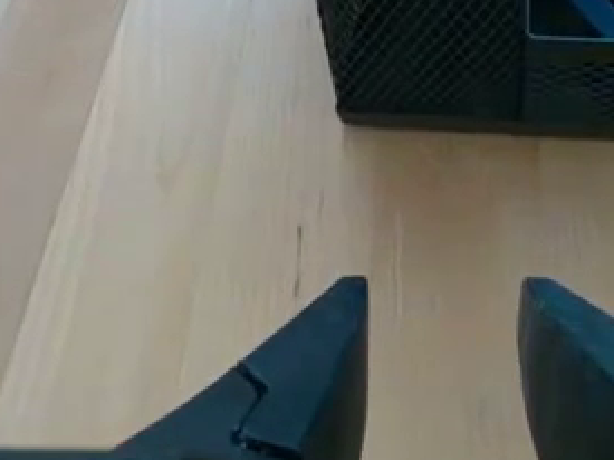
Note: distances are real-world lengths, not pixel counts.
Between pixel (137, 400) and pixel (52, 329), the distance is 0.03 metres.
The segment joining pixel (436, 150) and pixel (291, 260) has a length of 0.05 metres.
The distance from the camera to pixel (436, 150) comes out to 0.21 metres.
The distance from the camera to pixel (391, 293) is 0.18 metres.
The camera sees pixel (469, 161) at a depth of 0.20 metres.
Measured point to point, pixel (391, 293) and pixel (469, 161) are 0.05 metres apart.
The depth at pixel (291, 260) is 0.19 metres.
